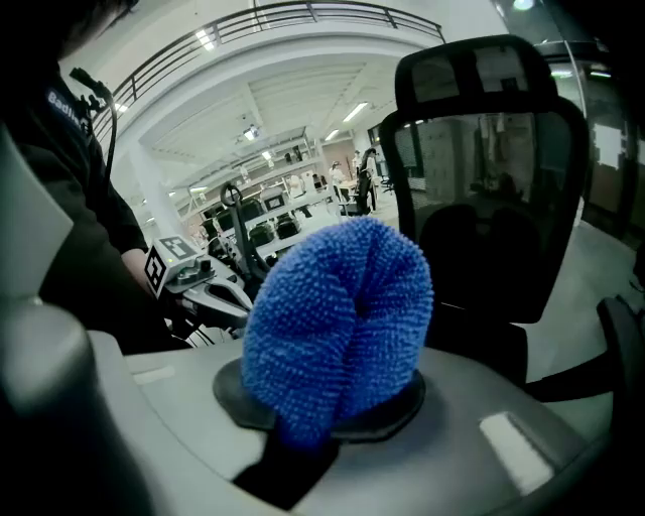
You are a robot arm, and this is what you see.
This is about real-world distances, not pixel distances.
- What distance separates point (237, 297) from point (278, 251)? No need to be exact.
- approximately 1.9 m
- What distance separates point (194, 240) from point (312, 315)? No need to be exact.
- approximately 2.3 m
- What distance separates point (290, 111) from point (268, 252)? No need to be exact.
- approximately 2.9 m
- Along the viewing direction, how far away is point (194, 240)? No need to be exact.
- approximately 1.6 m
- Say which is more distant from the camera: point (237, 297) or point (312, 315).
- point (237, 297)
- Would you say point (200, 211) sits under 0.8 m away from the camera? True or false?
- false
